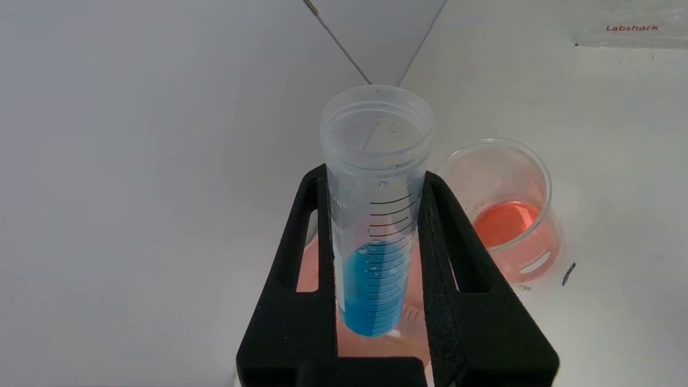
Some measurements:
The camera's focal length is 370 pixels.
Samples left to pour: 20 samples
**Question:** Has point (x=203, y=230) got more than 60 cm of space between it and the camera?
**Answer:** nope

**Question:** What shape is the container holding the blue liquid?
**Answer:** It is a tall, narrow cylinder that tapers slightly toward the bottom.

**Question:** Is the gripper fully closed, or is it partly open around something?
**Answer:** Partly open, around a container

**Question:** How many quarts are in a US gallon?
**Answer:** 4 quarts

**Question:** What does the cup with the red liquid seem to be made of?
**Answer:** It seems to be made of clear plastic.

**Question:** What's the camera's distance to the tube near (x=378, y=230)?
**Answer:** 11.7 cm

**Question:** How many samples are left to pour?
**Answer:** 20 samples

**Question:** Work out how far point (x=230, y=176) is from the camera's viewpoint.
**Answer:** 33.3 cm

